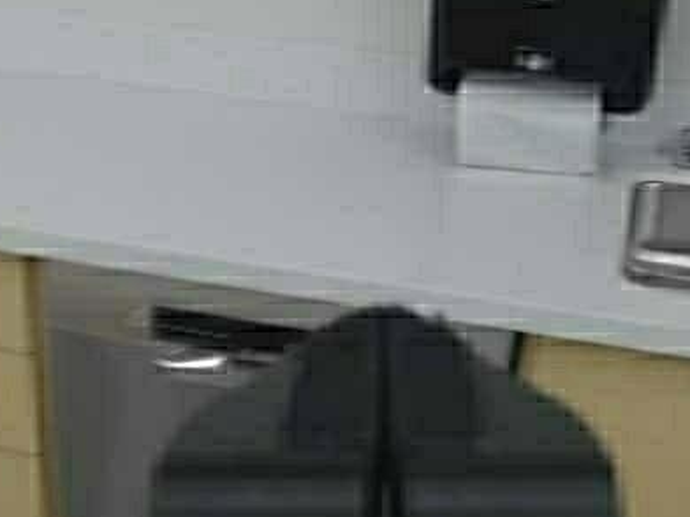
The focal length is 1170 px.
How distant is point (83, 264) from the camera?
1274 millimetres

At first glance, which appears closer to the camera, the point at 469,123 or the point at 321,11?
the point at 469,123

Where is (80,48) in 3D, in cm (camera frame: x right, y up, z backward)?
(-39.1, 31.2, -175.8)

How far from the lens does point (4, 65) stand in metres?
1.803

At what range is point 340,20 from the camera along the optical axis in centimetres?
162.9

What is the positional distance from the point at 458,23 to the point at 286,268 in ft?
1.385

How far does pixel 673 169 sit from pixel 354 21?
0.480 metres

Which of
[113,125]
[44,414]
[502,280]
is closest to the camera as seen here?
[502,280]

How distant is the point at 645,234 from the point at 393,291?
1.554 ft

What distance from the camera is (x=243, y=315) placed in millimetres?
1233

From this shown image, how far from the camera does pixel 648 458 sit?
1184mm

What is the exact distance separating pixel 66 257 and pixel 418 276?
1.257 ft

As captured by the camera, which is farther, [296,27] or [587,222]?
[296,27]

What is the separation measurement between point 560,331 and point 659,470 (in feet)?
0.632

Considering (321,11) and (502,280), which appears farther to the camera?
(321,11)

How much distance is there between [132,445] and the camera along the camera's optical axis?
4.428 ft

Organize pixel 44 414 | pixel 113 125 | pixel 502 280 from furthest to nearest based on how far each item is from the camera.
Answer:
pixel 113 125, pixel 44 414, pixel 502 280

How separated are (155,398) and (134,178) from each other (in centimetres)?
27.3

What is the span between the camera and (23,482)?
1.427m

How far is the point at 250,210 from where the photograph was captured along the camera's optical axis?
4.365 feet

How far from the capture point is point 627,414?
1172mm

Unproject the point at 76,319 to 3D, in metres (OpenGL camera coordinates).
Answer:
(-0.297, -0.068, -1.305)

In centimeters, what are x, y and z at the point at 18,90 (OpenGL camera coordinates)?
(-46.9, 24.2, -170.9)
